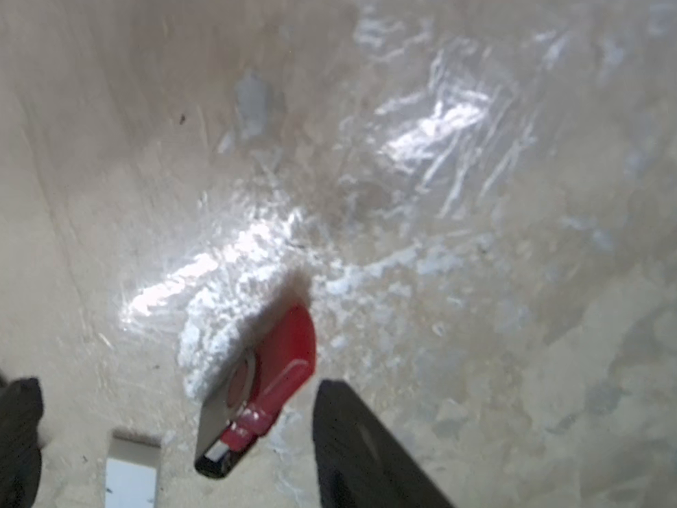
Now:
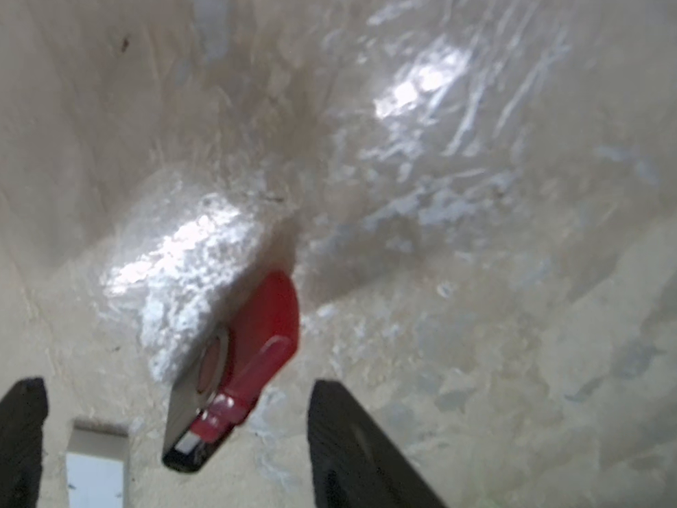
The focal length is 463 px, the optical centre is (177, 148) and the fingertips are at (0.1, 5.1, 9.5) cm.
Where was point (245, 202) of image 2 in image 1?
[272, 247]
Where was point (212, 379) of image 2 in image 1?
[240, 395]
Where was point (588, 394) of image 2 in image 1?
[566, 428]
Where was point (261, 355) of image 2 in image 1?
[283, 376]
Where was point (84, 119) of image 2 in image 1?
[145, 174]
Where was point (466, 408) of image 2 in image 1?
[459, 435]
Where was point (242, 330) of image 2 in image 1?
[267, 354]
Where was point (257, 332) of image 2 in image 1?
[280, 356]
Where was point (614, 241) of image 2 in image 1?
[580, 295]
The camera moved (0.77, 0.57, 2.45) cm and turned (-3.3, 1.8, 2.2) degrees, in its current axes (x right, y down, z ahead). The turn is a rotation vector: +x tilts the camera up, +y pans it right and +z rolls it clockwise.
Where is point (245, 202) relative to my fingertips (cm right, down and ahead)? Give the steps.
Match in image 1: (272, 247)
Lens distortion: small
Without the rotation = (272, 247) rotated by (3.3, -1.8, -2.2) degrees = (259, 216)
Disparity in x = 259 − 245 = 14 px
Pixels from centre = 259 − 177 = 82 px
Depth = (focal length × move right − pixels from centre × move ahead) / disparity = (463 × 0.77 − 82 × 2.45) / 14 = (356.51 − 200.9) / 14 = 155.61 / 14 = 11.1 cm
Right of the camera = (x − centre x) × depth / focal length = (245 − 177) × 11.1 / 463 = 1.6 cm
Down from the camera = (y − centre y) × depth / focal length = (202 − 148) × 11.1 / 463 = 1.3 cm
Offset = (right, down, depth) − fingertips = (1.6, 1.3, 11.1) − (0.1, 5.1, 9.5) = (1.5, -3.8, 1.6) cm
Between the fingers? no
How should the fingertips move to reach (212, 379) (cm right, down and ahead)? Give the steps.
Match in image 1: (240, 395)
Lens distortion: small
Without the rotation = (240, 395) rotated by (3.3, -1.8, -2.2) degrees = (232, 359)
Disparity in x = 232 − 212 = 20 px
Pixels from centre = 232 − 177 = 55 px
Depth = (focal length × move right − pixels from centre × move ahead) / disparity = (463 × 0.77 − 55 × 2.45) / 20 = (356.51 − 134.75) / 20 = 221.76 / 20 = 11.1 cm
Right of the camera ≈ 0.8 cm
Down from the camera ≈ 5.2 cm
Offset = (right, down, depth) − fingertips = (0.8, 5.2, 11.1) − (0.1, 5.1, 9.5) = (0.7, 0.1, 1.6) cm
Between the fingers? maybe
